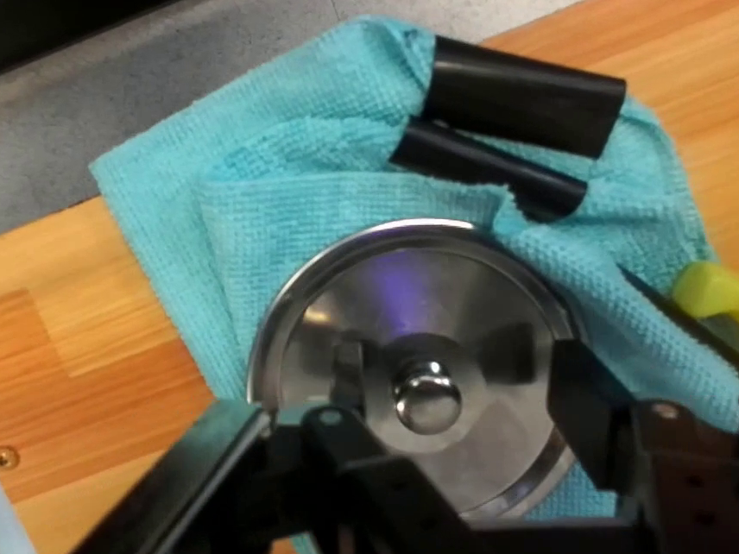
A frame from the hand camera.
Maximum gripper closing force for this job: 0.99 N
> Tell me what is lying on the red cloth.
The cloth is blue, not red, and a metal lid and black handles are lying on it.
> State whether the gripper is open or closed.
The gripper is open.
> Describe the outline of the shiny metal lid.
The metal lid has a round outline.
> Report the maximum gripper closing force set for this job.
0.99 N
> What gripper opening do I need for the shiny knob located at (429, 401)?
Approximately 18 mm.
